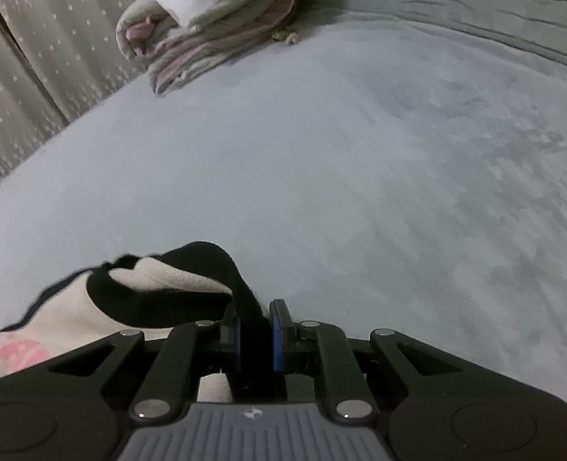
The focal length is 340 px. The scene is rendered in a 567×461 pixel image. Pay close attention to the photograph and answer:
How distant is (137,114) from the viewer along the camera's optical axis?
0.780 meters

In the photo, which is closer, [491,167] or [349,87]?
[491,167]

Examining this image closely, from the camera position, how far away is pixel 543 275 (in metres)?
0.169

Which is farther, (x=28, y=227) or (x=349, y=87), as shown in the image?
(x=28, y=227)

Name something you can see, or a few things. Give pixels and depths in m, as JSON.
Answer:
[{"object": "grey bed", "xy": [342, 182], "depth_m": 0.304}]

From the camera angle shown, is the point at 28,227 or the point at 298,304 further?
the point at 28,227

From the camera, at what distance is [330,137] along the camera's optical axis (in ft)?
1.188

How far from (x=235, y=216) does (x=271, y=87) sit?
296mm

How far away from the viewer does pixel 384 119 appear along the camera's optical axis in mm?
345

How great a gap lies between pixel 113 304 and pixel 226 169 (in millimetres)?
264

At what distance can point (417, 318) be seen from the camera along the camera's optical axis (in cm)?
19.2

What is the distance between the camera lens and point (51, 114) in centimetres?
195.6

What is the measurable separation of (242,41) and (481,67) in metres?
0.635

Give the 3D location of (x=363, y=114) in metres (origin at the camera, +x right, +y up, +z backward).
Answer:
(0.092, 0.130, -0.368)

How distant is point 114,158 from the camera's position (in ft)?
2.014

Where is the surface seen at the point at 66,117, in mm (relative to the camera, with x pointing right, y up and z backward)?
(-1541, 816, -2017)

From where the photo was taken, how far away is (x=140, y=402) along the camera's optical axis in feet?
0.182

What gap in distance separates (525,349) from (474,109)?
246 millimetres
